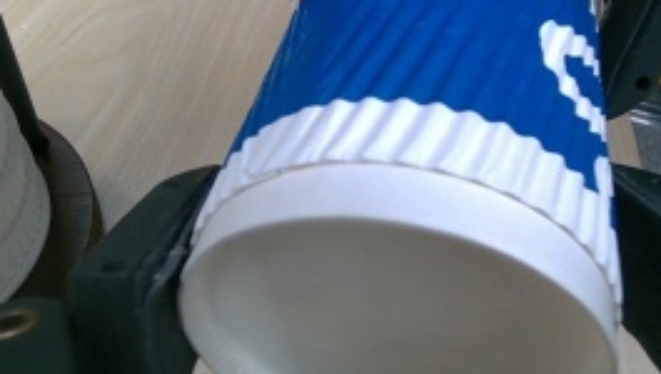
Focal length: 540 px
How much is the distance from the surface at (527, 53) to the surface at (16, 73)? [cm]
14.2

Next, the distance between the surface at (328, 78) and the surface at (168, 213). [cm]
3.0

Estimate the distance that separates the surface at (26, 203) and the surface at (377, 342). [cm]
11.6

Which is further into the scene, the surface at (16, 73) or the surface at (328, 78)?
surface at (16, 73)

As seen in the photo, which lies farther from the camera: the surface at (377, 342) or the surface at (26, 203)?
surface at (26, 203)

